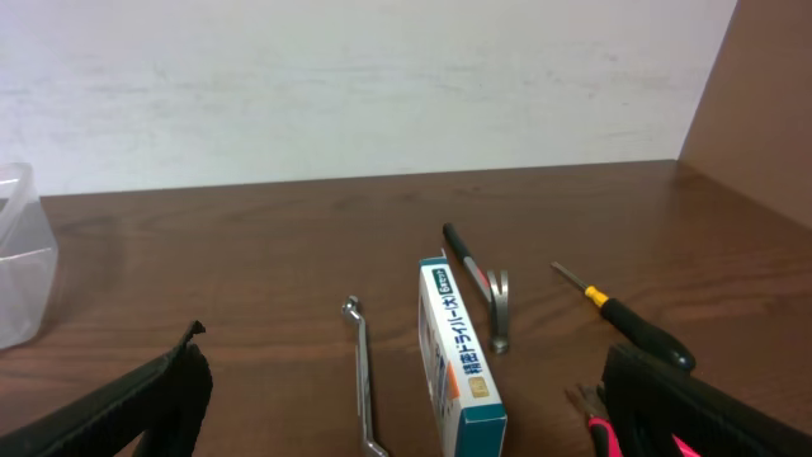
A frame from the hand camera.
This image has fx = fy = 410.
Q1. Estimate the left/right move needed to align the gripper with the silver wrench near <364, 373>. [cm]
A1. Left 2.9 cm

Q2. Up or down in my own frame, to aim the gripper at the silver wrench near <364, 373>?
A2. Down

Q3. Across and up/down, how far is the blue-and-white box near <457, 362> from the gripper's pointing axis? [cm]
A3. Right 2.9 cm and down 8.4 cm

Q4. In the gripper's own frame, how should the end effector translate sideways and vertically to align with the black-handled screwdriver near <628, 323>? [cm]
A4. Right 18.1 cm and down 13.7 cm

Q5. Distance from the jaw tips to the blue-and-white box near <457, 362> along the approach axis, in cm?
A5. Around 9.6 cm

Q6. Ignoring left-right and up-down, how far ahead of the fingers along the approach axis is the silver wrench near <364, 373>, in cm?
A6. Around 15.9 cm

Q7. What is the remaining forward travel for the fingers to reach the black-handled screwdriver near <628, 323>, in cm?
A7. Around 19.8 cm

